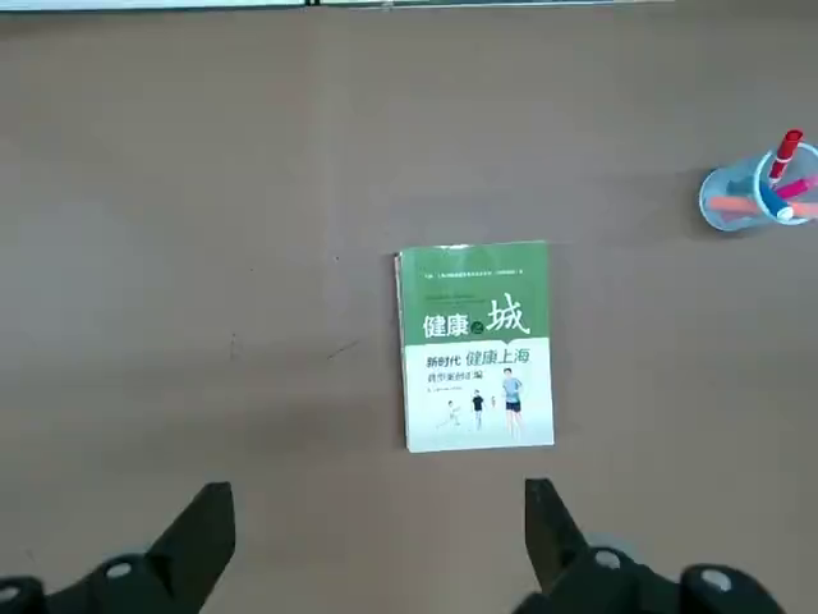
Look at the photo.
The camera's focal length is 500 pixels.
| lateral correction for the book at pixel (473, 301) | right |
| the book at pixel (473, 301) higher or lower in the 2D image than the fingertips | higher |
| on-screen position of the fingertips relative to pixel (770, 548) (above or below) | above |
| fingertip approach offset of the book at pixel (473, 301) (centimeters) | 42.3 |
